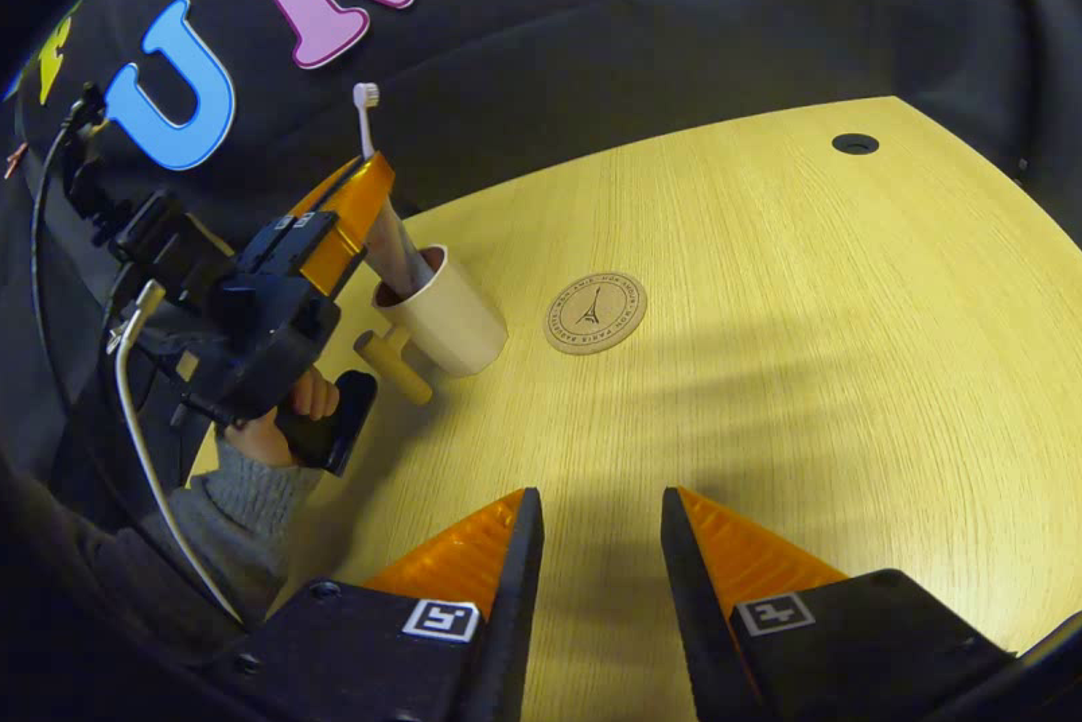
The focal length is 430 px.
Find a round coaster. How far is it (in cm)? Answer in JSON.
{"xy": [596, 313], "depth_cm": 36.3}
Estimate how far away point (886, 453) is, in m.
0.19
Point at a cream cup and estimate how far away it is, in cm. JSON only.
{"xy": [455, 321], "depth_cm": 34.7}
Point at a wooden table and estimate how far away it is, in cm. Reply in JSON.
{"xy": [874, 377], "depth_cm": 22.6}
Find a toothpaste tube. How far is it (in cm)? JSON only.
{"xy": [397, 249], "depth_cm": 31.3}
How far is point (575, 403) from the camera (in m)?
0.31
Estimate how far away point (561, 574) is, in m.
0.21
